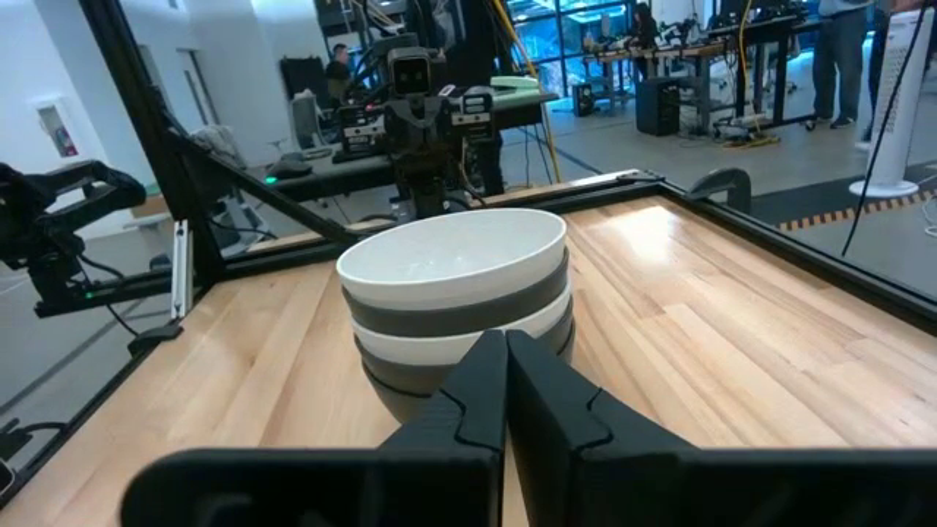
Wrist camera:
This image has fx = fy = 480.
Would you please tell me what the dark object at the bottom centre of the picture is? It is a robot gripper with two black fingers.
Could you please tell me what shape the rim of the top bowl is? Round
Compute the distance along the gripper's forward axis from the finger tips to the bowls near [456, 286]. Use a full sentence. Measured along the approach axis, the fingertips are short of the bowls near [456, 286] by 13.4 cm.
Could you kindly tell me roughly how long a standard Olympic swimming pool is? A standard Olympic swimming pool is 50 metres long.
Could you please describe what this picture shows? A dark gripper points toward a stack of white and grey bowls on a wooden tabletop, with robotic equipment and a few people in the workspace behind it.
